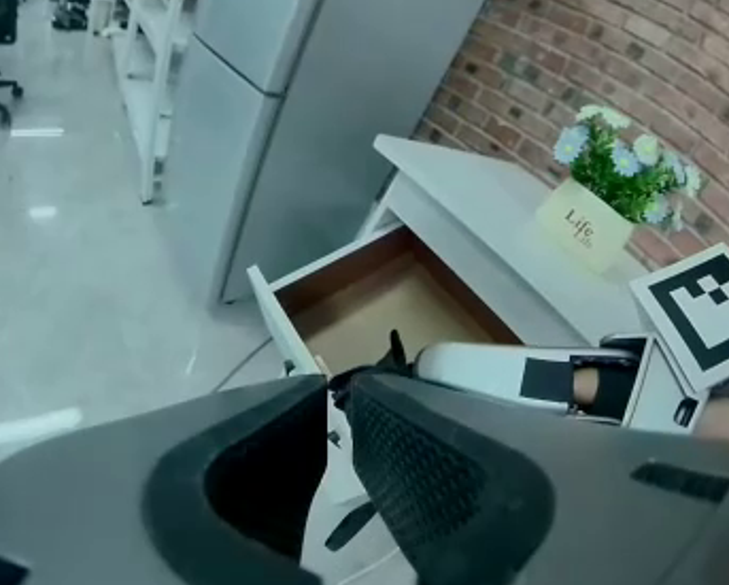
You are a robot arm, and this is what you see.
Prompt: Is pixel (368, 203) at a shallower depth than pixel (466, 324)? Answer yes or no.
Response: No

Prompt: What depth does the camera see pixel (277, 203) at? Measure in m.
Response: About 0.732 m

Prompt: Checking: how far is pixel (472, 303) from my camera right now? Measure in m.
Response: About 0.526 m

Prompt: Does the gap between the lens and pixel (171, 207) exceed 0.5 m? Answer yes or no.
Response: Yes

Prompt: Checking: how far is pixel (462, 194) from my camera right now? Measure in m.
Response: About 0.368 m

